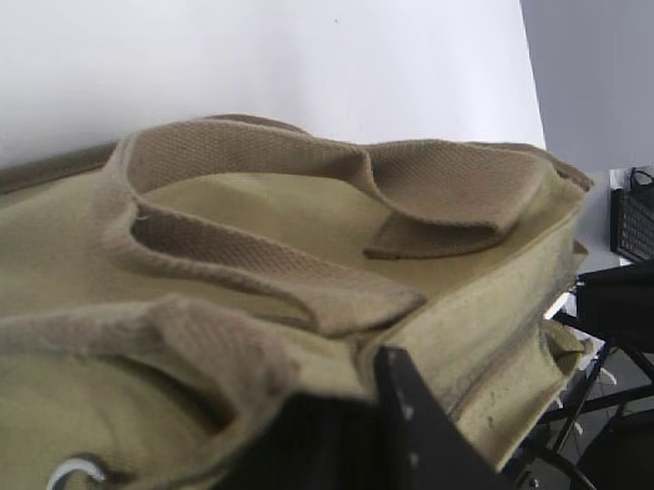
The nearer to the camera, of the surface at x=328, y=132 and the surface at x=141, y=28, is the surface at x=141, y=28.
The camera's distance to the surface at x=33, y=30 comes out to eleven inches.
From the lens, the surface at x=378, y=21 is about eighteen inches away.
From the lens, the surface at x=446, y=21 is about twenty inches away.
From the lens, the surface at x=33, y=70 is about eleven inches away.
